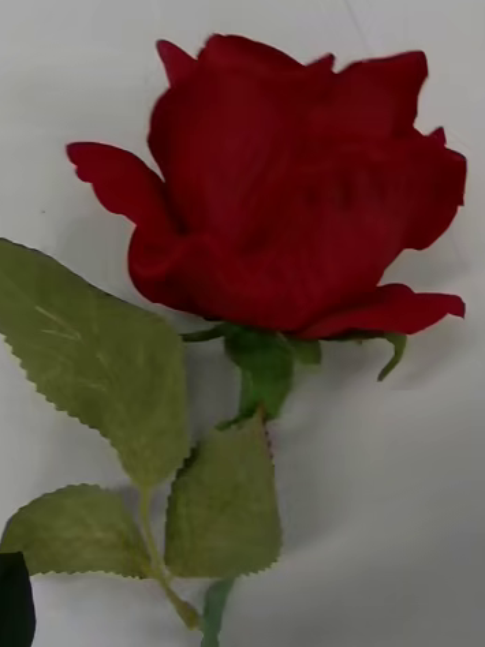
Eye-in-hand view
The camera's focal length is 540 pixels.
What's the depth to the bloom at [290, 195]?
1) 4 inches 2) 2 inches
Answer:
1) 4 inches
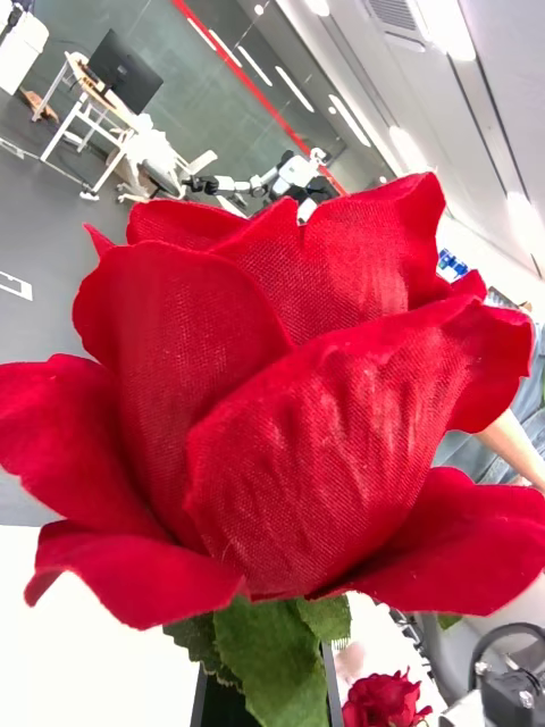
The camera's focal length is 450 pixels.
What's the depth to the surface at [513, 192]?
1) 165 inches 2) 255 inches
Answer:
1) 165 inches
